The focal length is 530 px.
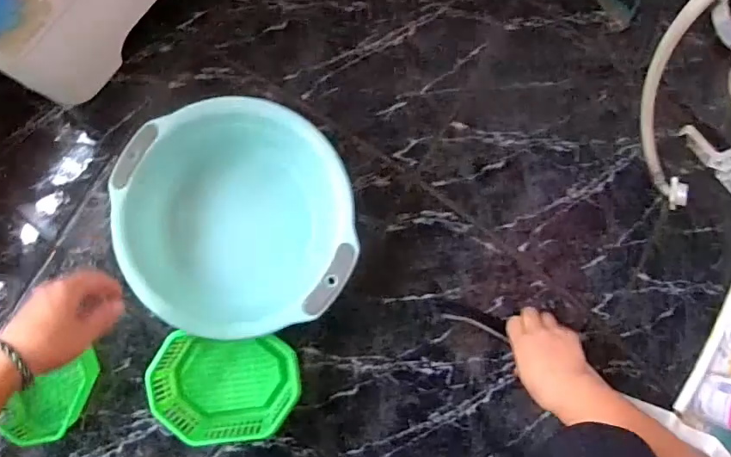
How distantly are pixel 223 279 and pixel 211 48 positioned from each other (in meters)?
0.327

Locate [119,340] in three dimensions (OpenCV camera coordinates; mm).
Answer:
(-308, 145, 611)

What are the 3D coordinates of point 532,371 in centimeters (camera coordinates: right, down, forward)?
(19.6, 15.3, 56.4)

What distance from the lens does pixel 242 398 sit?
60.5cm

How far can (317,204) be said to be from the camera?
551mm

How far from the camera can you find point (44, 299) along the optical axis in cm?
36.2

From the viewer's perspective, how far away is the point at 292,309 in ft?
1.781

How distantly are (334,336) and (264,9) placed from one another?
0.438 meters

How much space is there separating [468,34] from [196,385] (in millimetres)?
583

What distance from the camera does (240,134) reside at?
1.813 ft

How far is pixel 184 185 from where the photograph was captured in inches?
21.31

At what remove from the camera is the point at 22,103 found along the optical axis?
0.641 metres

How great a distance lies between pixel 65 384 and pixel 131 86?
1.379 ft

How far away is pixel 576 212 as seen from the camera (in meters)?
0.677

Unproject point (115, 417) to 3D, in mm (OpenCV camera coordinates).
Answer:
(-312, 250, 601)

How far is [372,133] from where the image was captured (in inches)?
26.03
